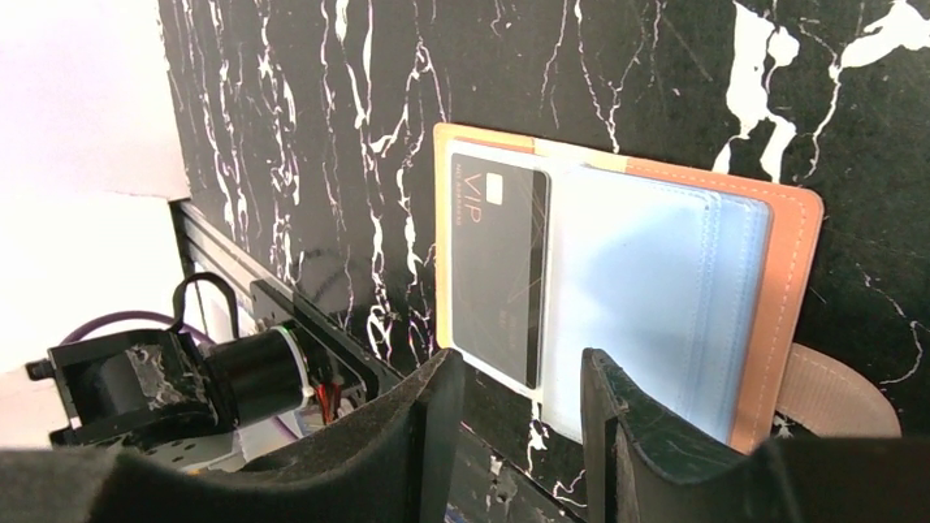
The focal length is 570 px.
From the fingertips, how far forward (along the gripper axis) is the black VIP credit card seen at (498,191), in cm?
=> 8.2 centimeters.
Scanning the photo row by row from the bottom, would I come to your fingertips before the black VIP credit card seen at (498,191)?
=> Yes.
